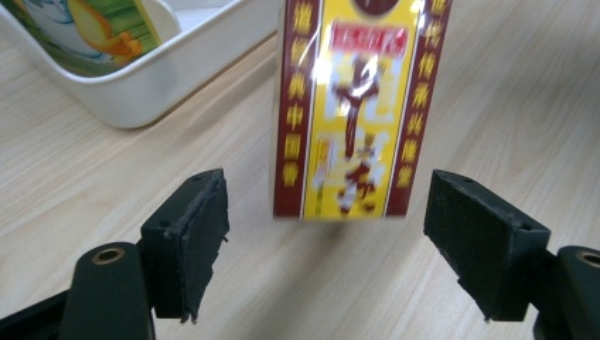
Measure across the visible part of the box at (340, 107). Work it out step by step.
True size ≈ 6.0 cm
Edge pixels: (276, 105), (428, 112)
Size in pixels = √((428 − 276)² + (112 − 105)²) = 152 px
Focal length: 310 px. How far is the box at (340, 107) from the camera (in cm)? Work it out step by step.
Depth = focal length × true size ÷ size in pixels = 310 × 6.0 ÷ 152 = 12.2 cm
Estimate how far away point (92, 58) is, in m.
0.166
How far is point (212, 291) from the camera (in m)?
0.153
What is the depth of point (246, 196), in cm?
17.9
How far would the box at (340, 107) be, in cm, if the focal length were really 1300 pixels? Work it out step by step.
Depth = focal length × true size ÷ size in pixels = 1300 × 6.0 ÷ 152 = 51.3 cm
